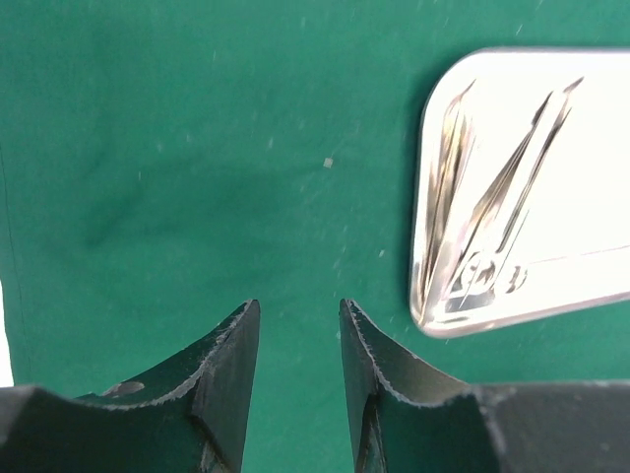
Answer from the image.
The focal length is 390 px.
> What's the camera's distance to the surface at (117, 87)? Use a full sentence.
By my estimate, the surface at (117, 87) is 15.7 cm from the camera.
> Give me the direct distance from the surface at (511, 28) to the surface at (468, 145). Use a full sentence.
The surface at (511, 28) and the surface at (468, 145) are 6.0 cm apart.
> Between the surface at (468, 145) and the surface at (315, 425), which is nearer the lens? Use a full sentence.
From the camera's viewpoint, the closer of the surface at (315, 425) and the surface at (468, 145) is the surface at (468, 145).
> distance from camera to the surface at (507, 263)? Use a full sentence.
The distance between the lens and the surface at (507, 263) is 24.6 cm.
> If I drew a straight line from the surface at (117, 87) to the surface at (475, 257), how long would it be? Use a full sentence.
Measured point to point, the surface at (117, 87) and the surface at (475, 257) are 21.0 cm apart.
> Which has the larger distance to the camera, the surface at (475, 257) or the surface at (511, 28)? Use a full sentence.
Of the surface at (475, 257) and the surface at (511, 28), the camera is farther from the surface at (475, 257).
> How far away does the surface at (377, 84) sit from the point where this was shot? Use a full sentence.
In camera coordinates, the surface at (377, 84) has a depth of 18.5 cm.
